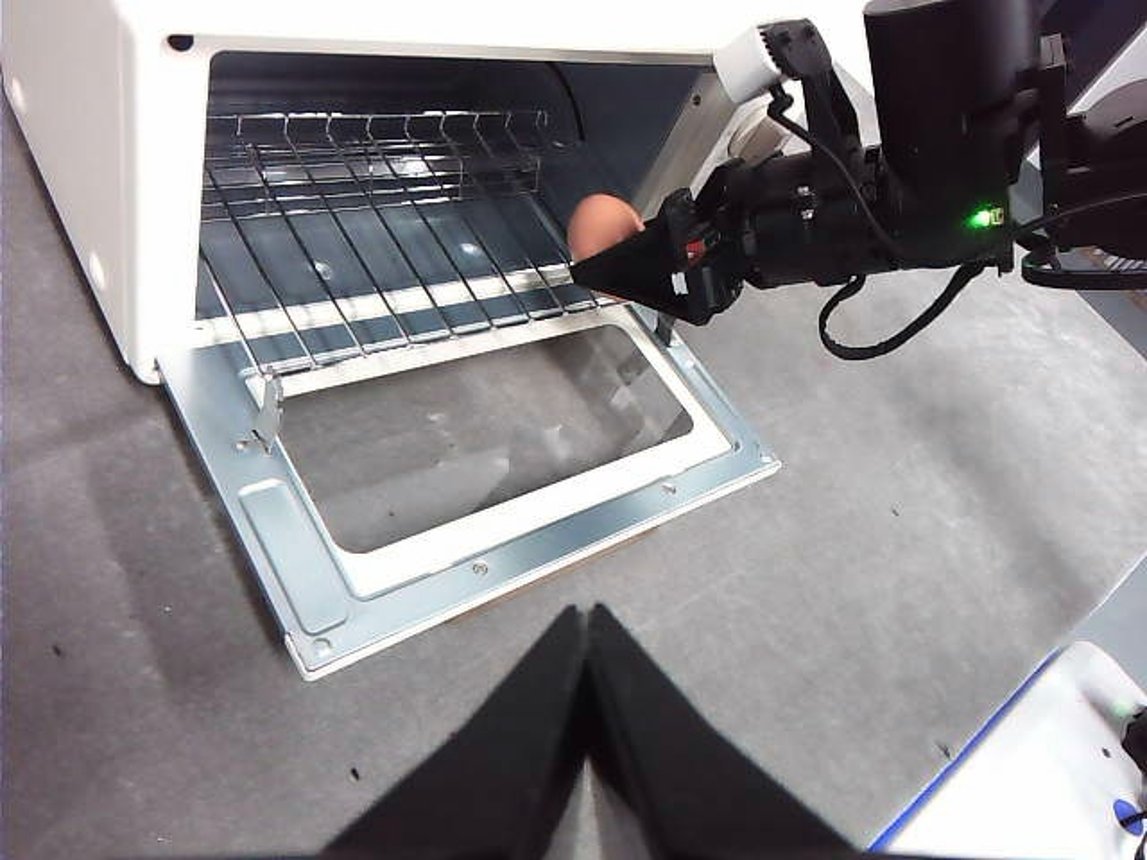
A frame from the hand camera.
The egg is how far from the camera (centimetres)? The range from the camera to the egg is 45.0 centimeters.
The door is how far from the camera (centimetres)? The range from the camera to the door is 45.3 centimeters.
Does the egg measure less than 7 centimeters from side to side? Yes.
